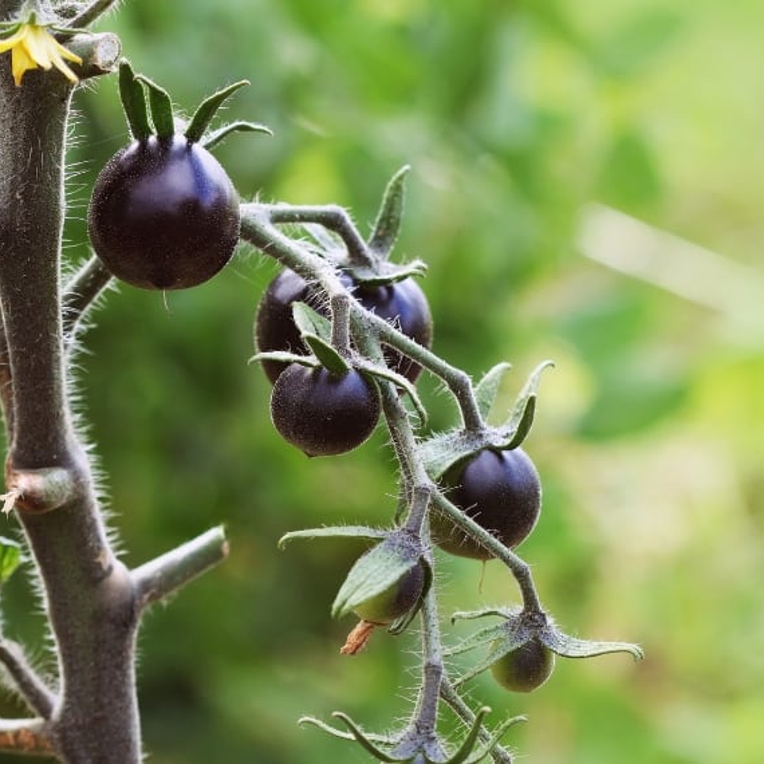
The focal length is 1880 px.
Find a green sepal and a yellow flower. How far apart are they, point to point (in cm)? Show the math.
Green sepal: pixel (334, 534), depth ~ 29.7 cm
Yellow flower: pixel (28, 51), depth ~ 28.7 cm
Difference in the image plane ~ 8.8 cm
Depth difference = 29.7 - 28.7 = 1.0 cm
Distance = sqrt(difference in the image plane**2 + depth difference**2) = sqrt(8.8**2 + 1.0**2) = 8.9 cm
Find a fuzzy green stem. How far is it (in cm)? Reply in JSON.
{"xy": [327, 221], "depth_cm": 34.8}
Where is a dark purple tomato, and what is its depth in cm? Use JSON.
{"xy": [371, 298], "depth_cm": 35.5}
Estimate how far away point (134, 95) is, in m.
0.305
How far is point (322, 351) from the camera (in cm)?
30.5
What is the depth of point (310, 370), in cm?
31.4
